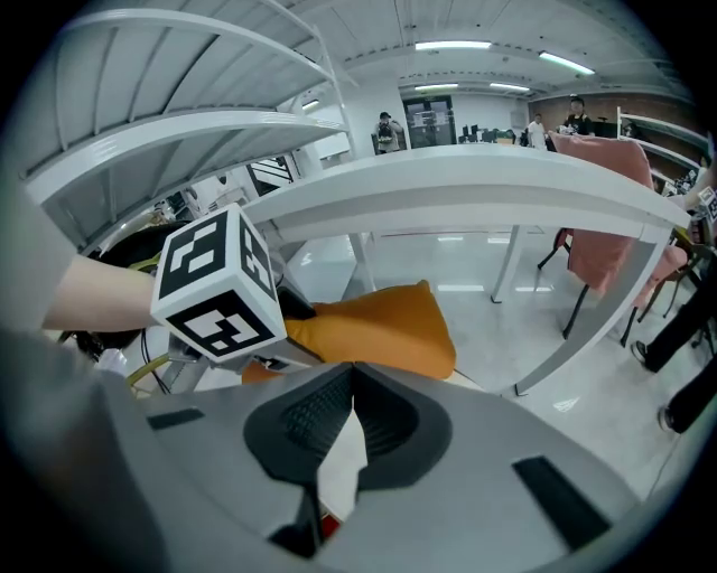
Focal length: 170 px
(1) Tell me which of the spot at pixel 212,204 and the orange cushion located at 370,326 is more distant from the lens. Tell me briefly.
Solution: Probably the spot at pixel 212,204.
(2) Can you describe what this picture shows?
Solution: A fisheye view from a gripper shows an orange fabric item, a cube with black-and-white markers near someone's arm, white shelving and a table frame, and people in the background of a bright room.
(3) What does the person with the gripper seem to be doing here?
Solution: Handling an orange cloth or cushion with grippers
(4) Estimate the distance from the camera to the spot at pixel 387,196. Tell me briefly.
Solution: Somewhere near 15.4 cm.
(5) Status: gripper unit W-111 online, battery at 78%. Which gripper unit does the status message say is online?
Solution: The gripper unit online is W-111.
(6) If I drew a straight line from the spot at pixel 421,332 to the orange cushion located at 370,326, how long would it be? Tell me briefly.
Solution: Roughly 7.2 cm.
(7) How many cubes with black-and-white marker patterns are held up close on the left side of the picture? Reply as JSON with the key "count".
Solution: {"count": 1}
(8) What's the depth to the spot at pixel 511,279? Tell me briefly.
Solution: Close to 65.7 cm.
